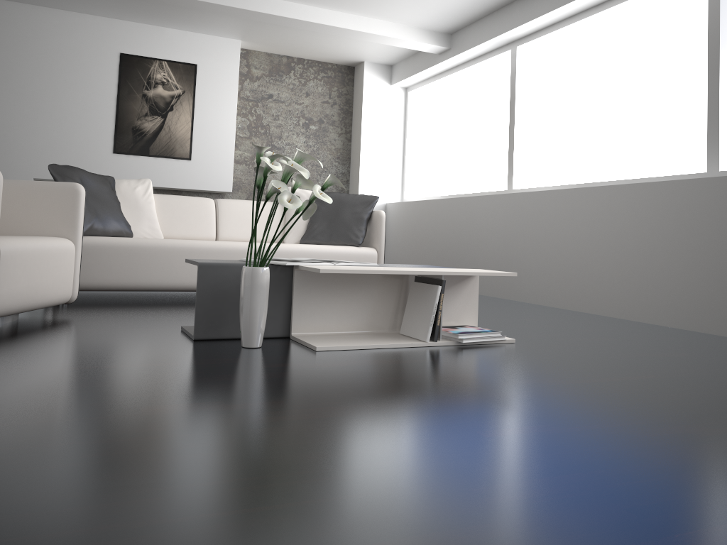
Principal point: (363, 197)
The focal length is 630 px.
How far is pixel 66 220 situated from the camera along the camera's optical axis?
10.2 ft

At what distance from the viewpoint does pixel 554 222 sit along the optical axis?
4.66 metres

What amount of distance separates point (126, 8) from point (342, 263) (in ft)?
14.0

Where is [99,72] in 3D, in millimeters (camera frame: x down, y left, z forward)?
(-1223, 2570, 6091)

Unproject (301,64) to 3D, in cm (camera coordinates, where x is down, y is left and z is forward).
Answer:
(-154, 72, 724)

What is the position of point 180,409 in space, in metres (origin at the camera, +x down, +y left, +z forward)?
(0.52, 0.45, 1.54)

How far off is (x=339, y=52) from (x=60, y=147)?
3.02m

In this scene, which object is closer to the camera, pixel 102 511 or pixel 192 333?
pixel 102 511

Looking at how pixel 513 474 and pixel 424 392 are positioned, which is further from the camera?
pixel 424 392

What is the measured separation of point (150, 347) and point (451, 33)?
472 centimetres

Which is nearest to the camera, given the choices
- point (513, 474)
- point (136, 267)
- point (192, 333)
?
point (513, 474)

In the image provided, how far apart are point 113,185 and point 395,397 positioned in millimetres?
3180

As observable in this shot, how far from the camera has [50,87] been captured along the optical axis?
5909mm

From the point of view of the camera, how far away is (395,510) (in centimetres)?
101

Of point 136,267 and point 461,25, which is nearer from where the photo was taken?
point 136,267

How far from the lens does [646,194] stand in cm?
390

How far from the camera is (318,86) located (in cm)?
731

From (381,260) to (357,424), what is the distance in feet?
10.3

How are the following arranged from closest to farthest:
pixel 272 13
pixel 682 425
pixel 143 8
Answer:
pixel 682 425
pixel 272 13
pixel 143 8

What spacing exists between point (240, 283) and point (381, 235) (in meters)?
2.12

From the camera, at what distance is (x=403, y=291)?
9.52 feet

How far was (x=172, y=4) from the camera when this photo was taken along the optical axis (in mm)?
5316

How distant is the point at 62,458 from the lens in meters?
1.18
